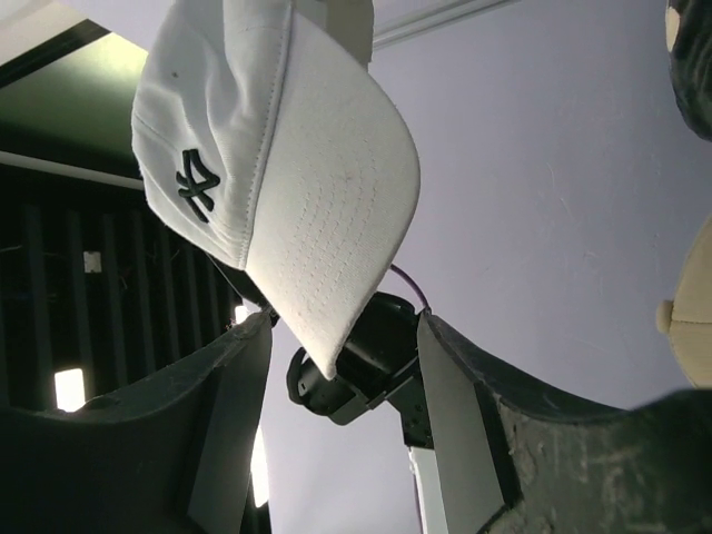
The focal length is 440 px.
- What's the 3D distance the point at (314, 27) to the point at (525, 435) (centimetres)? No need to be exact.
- 18 centimetres.
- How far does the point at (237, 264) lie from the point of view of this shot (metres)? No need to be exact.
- 0.24 metres.
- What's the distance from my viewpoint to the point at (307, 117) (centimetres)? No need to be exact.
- 19 centimetres.
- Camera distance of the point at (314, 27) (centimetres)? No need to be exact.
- 19 centimetres.
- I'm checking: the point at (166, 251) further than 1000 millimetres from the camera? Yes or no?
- Yes.
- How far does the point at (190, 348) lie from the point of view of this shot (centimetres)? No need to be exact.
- 226 centimetres.
